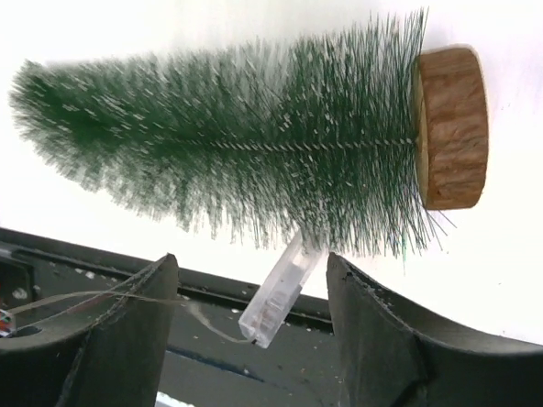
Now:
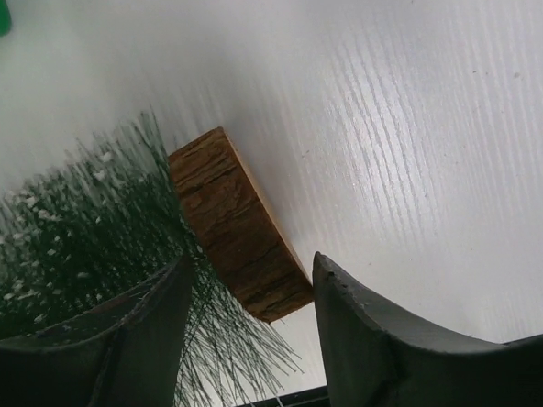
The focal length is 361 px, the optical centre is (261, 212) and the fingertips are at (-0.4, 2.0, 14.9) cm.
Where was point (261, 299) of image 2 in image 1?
[448, 173]
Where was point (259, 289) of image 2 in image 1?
[451, 164]
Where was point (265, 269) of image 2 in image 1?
[465, 150]
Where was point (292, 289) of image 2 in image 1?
[473, 177]
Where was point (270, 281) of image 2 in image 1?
[463, 161]
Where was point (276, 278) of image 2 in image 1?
[470, 160]
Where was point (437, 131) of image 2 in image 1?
out of view
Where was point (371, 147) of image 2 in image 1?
out of view
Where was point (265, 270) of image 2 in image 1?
[465, 150]
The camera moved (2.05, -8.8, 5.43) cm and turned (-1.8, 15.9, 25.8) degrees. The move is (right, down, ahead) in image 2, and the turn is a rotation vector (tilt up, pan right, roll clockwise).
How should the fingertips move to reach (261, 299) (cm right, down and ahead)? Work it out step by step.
Same point in image 1: (448, 173)
Lens distortion: small
Corrected for the turn = (448, 173) rotated by (1.8, -15.9, -25.8) degrees = (304, 115)
Parallax in y = 115 - 299 = -184 px
Pixels from centre = 115 - 212 = -97 px
Depth = (focal length × move down - pixels from centre × move ahead) / parallax = (361 × (-8.8) - (-97) × 5.43) / (-184) = (-3176.8 - (-526.71)) / (-184) = -2650.09 / (-184) = 14.4 cm
Right of the camera = (x - centre x) × depth / focal length = (261 - 261) × 14.4 / 361 = 0.0 cm
Down from the camera = (y - centre y) × depth / focal length = (299 - 212) × 14.4 / 361 = 3.5 cm
From the fingertips = (right, down, depth) - fingertips = (0.0, 3.5, 14.4) - (-0.4, 2.0, 14.9) = (0.4, 1.5, -0.5) cm
If I closed now, would that point be between the fingertips? yes
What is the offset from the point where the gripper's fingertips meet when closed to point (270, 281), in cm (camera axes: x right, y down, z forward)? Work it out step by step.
Same point in image 1: (463, 161)
Lens distortion: small
Corrected for the turn = (463, 161) rotated by (1.8, -15.9, -25.8) degrees = (311, 100)
Parallax in y = 100 - 281 = -181 px
Pixels from centre = 100 - 212 = -112 px
Depth = (focal length × move down - pixels from centre × move ahead) / parallax = (361 × (-8.8) - (-112) × 5.43) / (-181) = (-3176.8 - (-608.16)) / (-181) = -2568.64 / (-181) = 14.2 cm
Right of the camera = (x - centre x) × depth / focal length = (270 - 261) × 14.2 / 361 = 0.4 cm
Down from the camera = (y - centre y) × depth / focal length = (281 - 212) × 14.2 / 361 = 2.7 cm
From the fingertips = (right, down, depth) - fingertips = (0.4, 2.7, 14.2) - (-0.4, 2.0, 14.9) = (0.8, 0.7, -0.7) cm
If I closed now, would that point be between the fingertips? yes
